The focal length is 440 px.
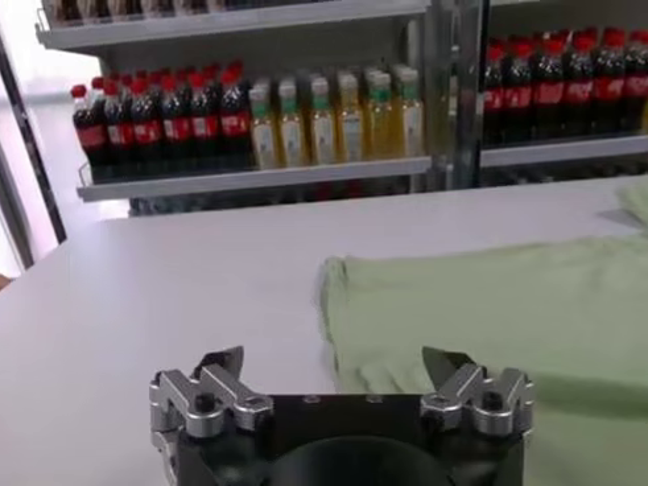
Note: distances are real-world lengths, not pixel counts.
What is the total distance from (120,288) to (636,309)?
1.521ft

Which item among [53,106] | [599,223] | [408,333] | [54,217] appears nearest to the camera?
[408,333]

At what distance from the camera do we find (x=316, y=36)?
1.300m

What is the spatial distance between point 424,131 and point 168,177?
0.643 metres

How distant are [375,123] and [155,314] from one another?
809 millimetres

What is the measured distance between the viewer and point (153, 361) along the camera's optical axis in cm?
33.2

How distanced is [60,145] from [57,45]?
0.877 meters

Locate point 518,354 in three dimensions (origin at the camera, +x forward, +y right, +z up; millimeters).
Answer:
(306, 135, -78)

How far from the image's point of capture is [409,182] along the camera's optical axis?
133.0cm

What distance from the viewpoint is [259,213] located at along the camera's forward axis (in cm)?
60.7

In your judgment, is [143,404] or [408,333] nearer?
[143,404]

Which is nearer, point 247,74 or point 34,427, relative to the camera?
point 34,427

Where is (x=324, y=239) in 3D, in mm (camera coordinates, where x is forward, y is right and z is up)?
(511, 0, 4)

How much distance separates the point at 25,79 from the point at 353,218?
1692mm

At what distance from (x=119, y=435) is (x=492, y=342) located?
263mm

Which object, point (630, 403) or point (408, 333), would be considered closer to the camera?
point (630, 403)

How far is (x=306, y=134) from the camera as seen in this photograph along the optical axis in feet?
3.548

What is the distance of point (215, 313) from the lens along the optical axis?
15.26 inches

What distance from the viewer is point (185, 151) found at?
1.066 metres

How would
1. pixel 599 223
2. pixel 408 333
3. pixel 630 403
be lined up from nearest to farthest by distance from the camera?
pixel 630 403
pixel 408 333
pixel 599 223

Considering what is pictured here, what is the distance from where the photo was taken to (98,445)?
0.262 metres

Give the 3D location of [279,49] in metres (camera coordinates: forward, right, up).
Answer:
(1.307, -0.136, 0.579)

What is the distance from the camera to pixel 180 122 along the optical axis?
40.70 inches
